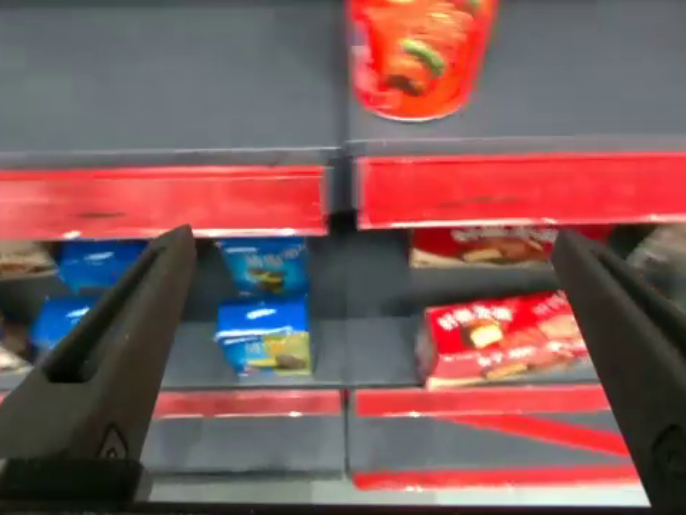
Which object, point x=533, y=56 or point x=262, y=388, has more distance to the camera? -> point x=262, y=388
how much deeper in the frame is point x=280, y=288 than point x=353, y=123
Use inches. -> about 11.8 inches
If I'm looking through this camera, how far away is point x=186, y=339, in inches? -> about 23.3 inches
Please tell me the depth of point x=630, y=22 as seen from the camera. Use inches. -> about 13.7 inches
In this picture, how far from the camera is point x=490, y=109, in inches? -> about 12.0 inches
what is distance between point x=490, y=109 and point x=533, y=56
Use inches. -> about 2.6 inches
